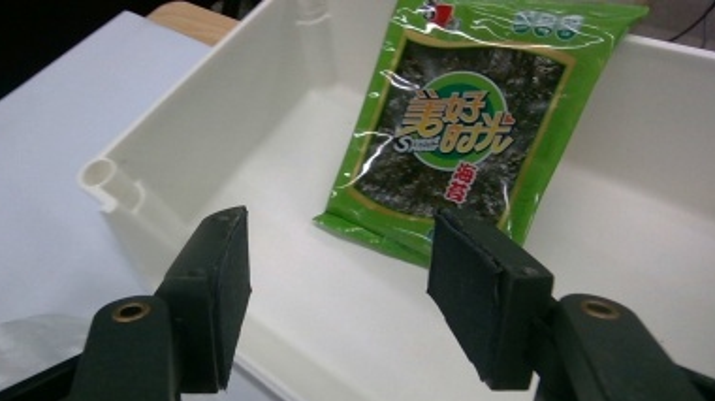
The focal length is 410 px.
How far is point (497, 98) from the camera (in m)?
0.201
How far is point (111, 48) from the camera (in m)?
0.400
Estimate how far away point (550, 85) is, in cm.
19.0
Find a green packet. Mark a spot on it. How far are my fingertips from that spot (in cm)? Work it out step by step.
Where the fingertips would meet: at (349, 249), depth ≈ 11.2 cm
Green packet: at (492, 64), depth ≈ 20.1 cm
Forward = object depth - fingertip depth = 20.1 - 11.2 = 8.9 cm
Right of the fingertips ≈ 7.8 cm
Down from the fingertips ≈ -8.6 cm
Distance = √(forward² + right² + down²) = √(8.9² + 7.8² + (-8.6)²) = 14.6 cm
